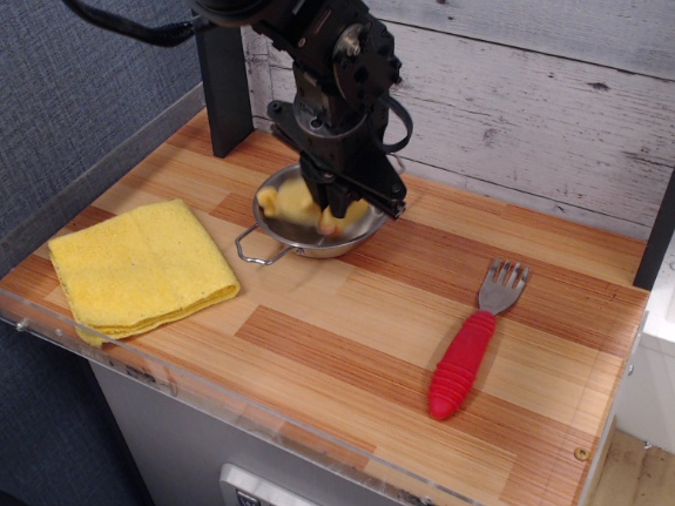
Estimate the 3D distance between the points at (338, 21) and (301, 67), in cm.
5.5
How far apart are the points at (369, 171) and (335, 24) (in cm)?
12.8
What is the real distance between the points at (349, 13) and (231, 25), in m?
0.067
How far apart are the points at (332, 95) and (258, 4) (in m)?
0.104
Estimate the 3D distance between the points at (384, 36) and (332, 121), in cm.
4.9
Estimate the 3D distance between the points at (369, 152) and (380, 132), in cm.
1.5
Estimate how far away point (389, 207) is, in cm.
42.6
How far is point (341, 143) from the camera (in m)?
0.386
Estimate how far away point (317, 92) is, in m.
0.352
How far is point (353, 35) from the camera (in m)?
0.311
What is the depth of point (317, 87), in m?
0.348
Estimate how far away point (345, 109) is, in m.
0.364
